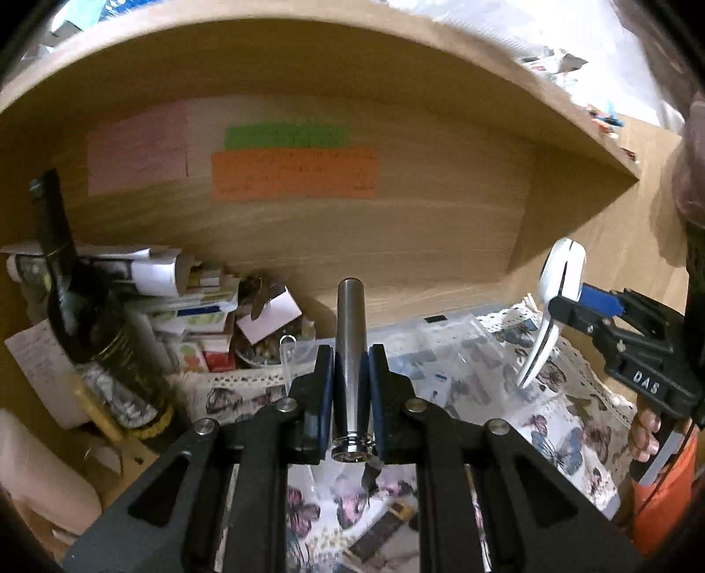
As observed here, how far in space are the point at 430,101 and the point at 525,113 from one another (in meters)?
0.10

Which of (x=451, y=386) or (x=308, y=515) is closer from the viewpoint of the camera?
(x=308, y=515)

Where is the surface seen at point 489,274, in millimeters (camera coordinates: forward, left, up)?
(492, -273, 21)

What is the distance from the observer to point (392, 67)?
125 mm

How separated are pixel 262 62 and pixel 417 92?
0.447ft

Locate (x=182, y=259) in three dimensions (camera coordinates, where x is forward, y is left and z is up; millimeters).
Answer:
(279, 206, 30)

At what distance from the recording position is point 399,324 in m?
0.41

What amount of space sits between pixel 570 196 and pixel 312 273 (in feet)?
1.46

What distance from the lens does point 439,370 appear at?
353 mm

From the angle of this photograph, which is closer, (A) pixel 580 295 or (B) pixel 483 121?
(A) pixel 580 295

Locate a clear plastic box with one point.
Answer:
(441, 353)

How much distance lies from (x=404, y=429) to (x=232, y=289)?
0.25 m

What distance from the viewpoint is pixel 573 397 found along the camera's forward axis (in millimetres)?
291

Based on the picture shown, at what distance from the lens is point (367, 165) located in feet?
1.03

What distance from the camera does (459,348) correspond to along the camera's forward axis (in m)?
0.39

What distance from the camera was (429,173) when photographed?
1.127 ft

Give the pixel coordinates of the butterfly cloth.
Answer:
[573,423]

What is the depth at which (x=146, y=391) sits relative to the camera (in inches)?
6.62

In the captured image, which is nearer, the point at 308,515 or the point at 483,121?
the point at 308,515

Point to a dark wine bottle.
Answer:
[75, 309]

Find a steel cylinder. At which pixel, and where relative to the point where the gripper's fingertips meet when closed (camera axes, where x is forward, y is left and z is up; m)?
(351,335), offset (-0.011, 0.000, 0.012)
